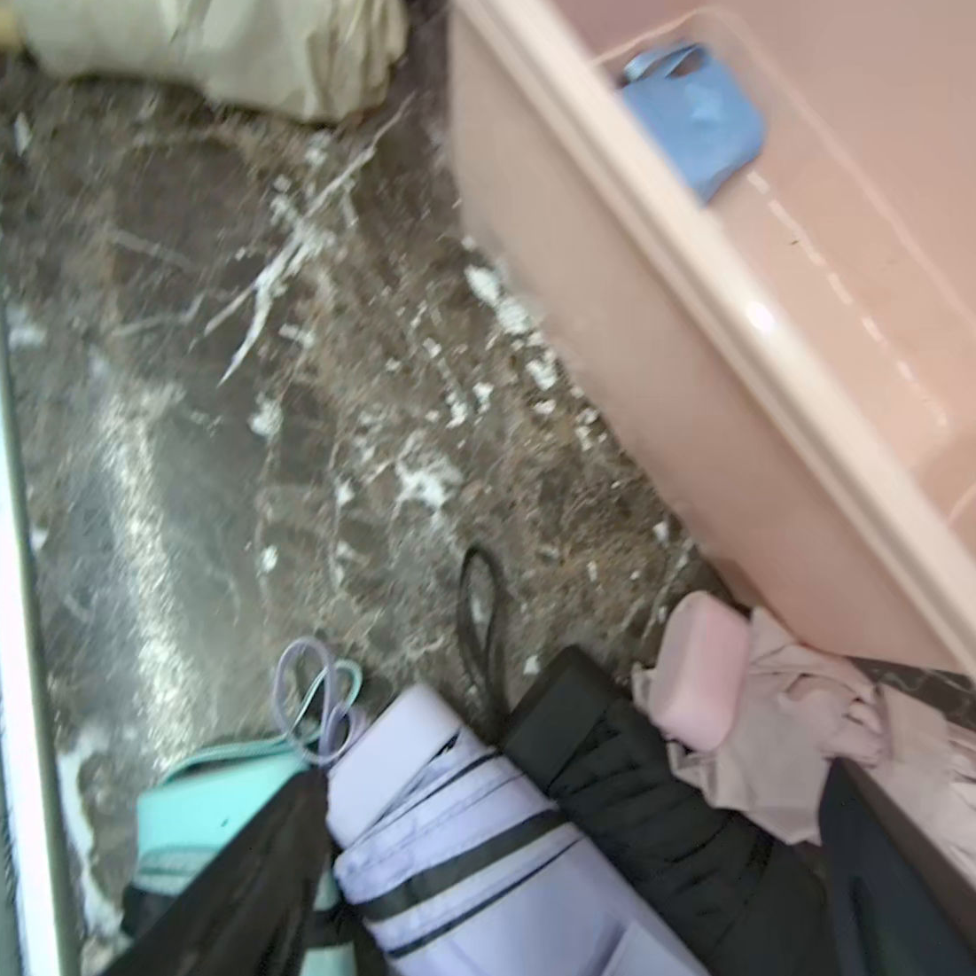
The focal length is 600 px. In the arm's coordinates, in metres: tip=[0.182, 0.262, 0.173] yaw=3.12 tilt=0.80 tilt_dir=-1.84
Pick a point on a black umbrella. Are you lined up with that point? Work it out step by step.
Black umbrella: pixel (649, 789)
Going straight down, the gripper lands at: (471, 732)
Offset right in the picture ≈ 0.064 m
Offset up in the picture ≈ -0.019 m
Picture right, in the arm's axes = (cos(yaw), sin(yaw)) = (cos(3.12), sin(3.12)) = (-1.000, 0.022)
Picture up, in the arm's axes = (-sin(yaw), cos(yaw)) = (-0.022, -1.000)
Move = offset right × picture right + offset up × picture up = 0.064 × (-1.000, 0.022) + (-0.019) × (-0.022, -1.000) = (-0.064, 0.020) m
Target = tip + move = (0.182, 0.262) + (-0.064, 0.020) = (0.118, 0.282) m
Distance to move = √((-0.064)² + 0.020²) = 0.067 m
Lined up (within 0.02 m)? 0.067 ≥ 0.02, so no
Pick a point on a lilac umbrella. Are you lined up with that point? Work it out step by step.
Lilac umbrella: pixel (464, 817)
Going straight down, the gripper lands at: (471, 732)
Offset right in the picture ≈ -0.002 m
Offset up in the picture ≈ -0.024 m
Picture right, in the arm's axes = (cos(yaw), sin(yaw)) = (cos(3.12), sin(3.12)) = (-1.000, 0.022)
Picture up, in the arm's axes = (-sin(yaw), cos(yaw)) = (-0.022, -1.000)
Move = offset right × picture right + offset up × picture up = -0.002 × (-1.000, 0.022) + (-0.024) × (-0.022, -1.000) = (0.003, 0.024) m
Target = tip + move = (0.182, 0.262) + (0.003, 0.024) = (0.185, 0.286) m
Distance to move = √(0.003² + 0.024²) = 0.024 m
Lined up (within 0.02 m)? 0.024 ≥ 0.02, so no
